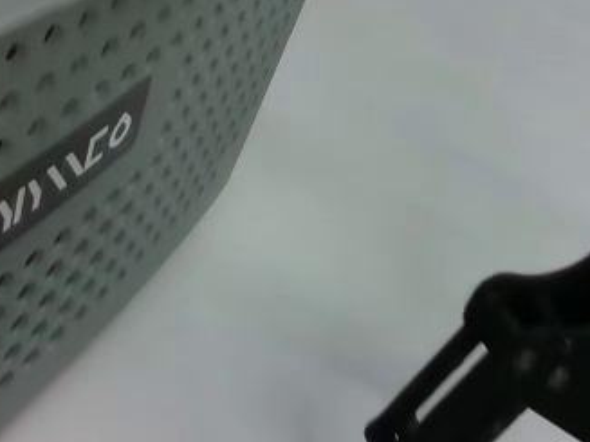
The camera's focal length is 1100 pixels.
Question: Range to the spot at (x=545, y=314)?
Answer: That's 0.237 m.

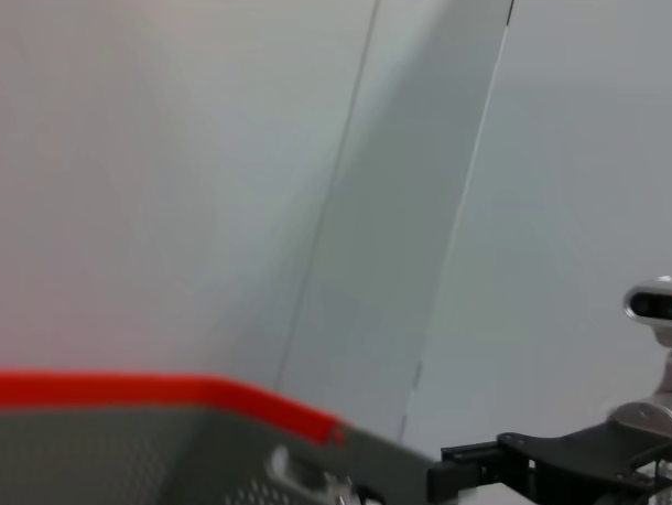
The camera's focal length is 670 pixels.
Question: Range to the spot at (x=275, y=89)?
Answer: That's 0.639 m.

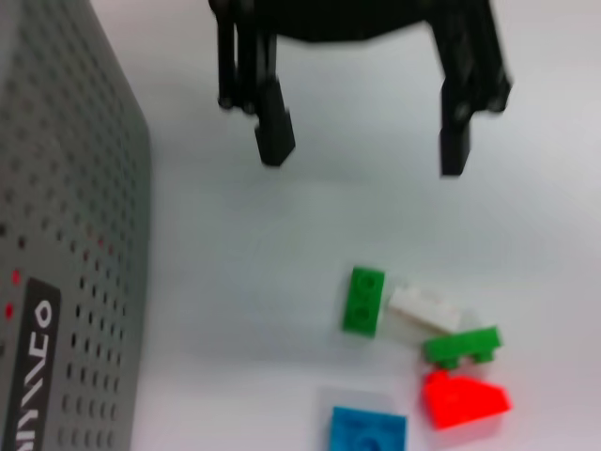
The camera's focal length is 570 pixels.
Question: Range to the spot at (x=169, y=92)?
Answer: That's 0.324 m.

